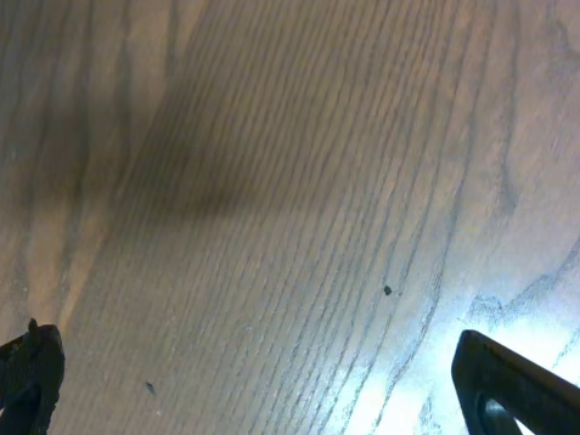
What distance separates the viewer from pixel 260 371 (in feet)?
0.646

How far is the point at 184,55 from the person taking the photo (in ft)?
0.631

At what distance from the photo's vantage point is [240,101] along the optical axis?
0.194m

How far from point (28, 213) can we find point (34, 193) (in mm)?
11

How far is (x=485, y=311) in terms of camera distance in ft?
0.655

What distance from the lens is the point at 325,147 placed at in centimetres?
19.5

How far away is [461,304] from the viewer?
199mm

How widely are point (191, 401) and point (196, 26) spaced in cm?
18.9

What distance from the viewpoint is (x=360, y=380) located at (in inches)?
7.81

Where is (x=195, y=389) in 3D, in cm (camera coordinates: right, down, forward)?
(-4.8, 8.7, 19.6)

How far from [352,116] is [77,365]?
0.616 feet

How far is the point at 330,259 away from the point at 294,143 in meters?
0.059

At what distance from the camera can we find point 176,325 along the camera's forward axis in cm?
19.5

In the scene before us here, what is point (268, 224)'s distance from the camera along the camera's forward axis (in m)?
0.195

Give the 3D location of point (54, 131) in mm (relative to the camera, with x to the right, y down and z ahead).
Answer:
(-121, -44, 191)

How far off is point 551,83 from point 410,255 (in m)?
0.106

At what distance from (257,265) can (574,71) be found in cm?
17.9

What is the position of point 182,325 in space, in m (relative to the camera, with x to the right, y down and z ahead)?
(-0.054, 0.054, 0.195)
